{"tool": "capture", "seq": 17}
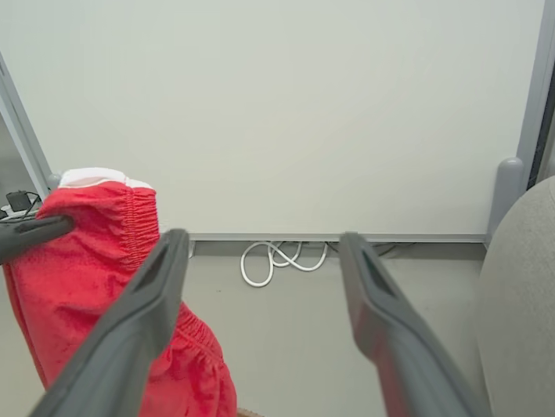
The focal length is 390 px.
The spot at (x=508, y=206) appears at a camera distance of 28.4 inches.
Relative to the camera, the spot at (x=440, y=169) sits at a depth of 27.9 inches.
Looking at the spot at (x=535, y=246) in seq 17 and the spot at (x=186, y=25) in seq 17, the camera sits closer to the spot at (x=535, y=246) in seq 17.
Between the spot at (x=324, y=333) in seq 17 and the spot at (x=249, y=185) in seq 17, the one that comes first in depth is the spot at (x=324, y=333) in seq 17.
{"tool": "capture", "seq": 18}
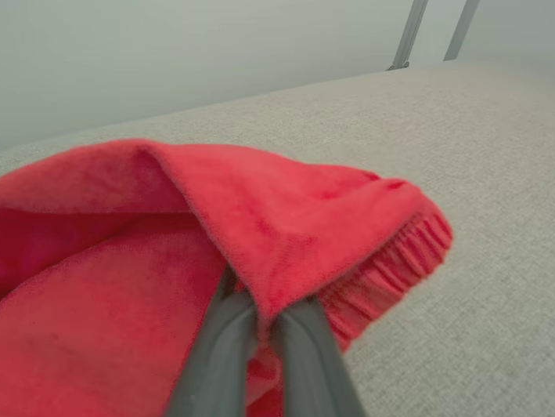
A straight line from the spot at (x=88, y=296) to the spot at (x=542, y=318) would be 9.5 inches long.
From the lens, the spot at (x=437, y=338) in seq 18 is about 7.8 inches away.
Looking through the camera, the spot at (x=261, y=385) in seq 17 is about 24.1 inches away.
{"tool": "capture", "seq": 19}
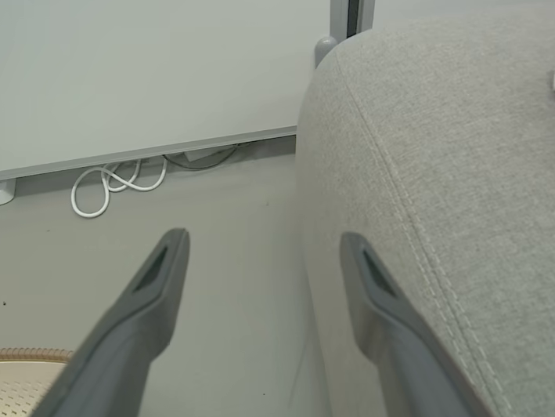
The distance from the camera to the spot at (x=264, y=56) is 26.1 inches.
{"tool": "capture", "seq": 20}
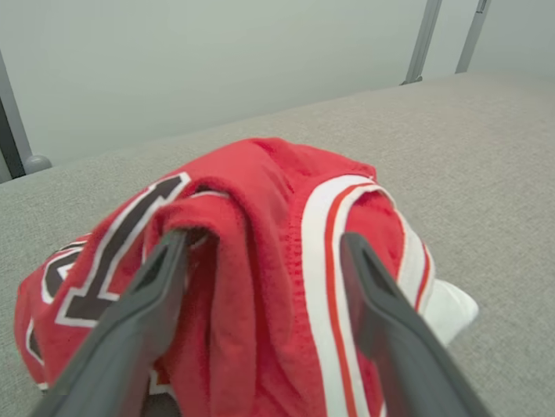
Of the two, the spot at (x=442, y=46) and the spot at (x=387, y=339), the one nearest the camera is the spot at (x=387, y=339).
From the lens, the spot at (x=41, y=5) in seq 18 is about 19.1 inches away.
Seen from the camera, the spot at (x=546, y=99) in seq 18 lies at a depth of 21.1 inches.
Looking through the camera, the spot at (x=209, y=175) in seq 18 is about 3.4 inches away.
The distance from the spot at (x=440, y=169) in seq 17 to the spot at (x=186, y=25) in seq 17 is 20.4 inches.
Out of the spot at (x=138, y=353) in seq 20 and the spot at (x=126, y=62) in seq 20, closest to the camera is the spot at (x=138, y=353) in seq 20.
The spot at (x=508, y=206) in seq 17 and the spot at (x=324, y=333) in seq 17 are 16.5 inches apart.
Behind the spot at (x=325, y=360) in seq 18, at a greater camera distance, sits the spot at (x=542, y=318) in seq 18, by 6.1 inches.
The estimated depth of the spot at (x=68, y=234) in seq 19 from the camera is 27.5 inches.
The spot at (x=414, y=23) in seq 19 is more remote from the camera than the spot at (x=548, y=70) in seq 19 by 4.7 inches.
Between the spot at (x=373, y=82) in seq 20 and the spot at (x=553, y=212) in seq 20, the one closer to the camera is the spot at (x=553, y=212) in seq 20.
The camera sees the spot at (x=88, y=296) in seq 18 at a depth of 4.1 inches.
